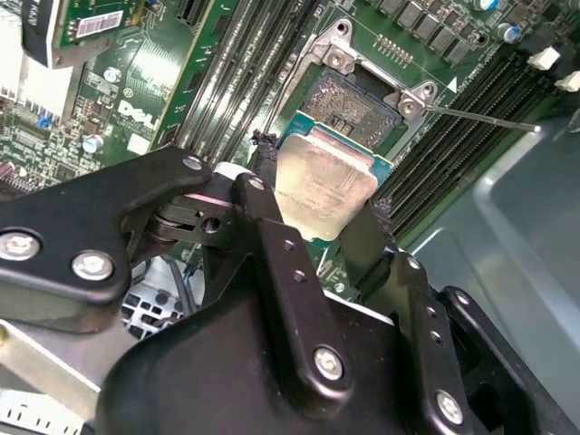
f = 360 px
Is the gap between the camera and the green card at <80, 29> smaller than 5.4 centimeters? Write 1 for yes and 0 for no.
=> 0
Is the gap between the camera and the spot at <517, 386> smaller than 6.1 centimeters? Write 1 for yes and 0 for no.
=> 0
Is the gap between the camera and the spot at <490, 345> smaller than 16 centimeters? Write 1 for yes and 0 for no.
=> 1
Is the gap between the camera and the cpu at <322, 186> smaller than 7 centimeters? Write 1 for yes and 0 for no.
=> 0
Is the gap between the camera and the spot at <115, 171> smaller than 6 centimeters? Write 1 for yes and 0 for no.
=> 0
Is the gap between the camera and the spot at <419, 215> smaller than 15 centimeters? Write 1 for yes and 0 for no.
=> 0
